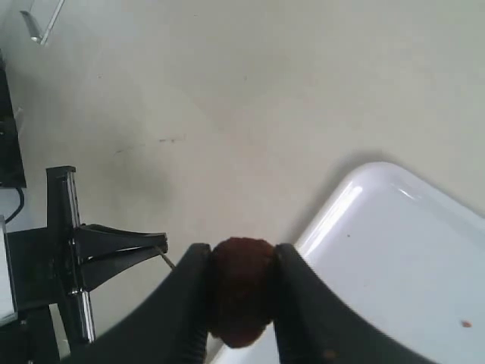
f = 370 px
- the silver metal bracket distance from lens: 109.6 cm
